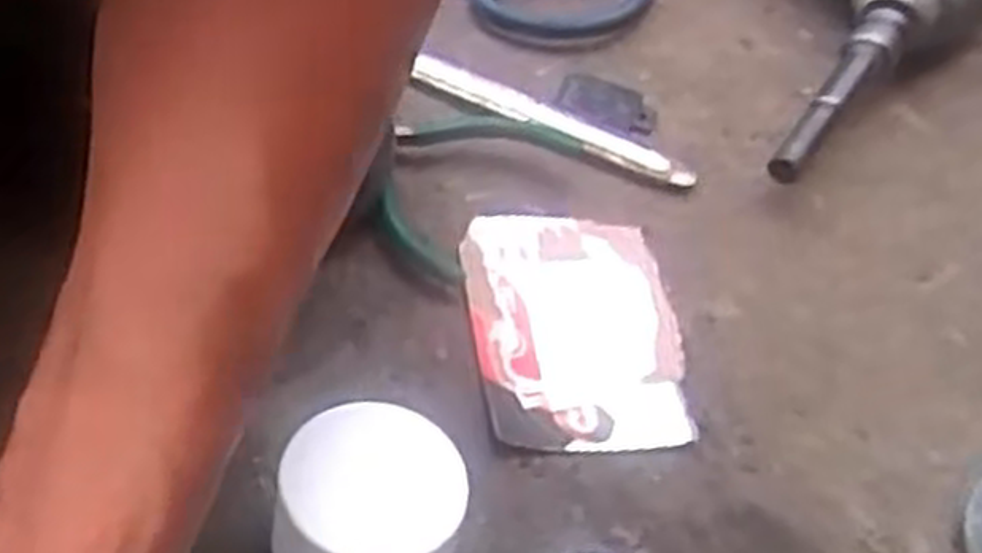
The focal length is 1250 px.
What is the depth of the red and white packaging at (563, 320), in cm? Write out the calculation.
Edge pixels: (571, 218), (571, 454)
Physical span ≈ 9.0 cm
Span in the image = 454 - 218 = 236 px
Distance = focal length · physical span / span in the image = 1250 · 9.0 / 236 = 47.7 cm
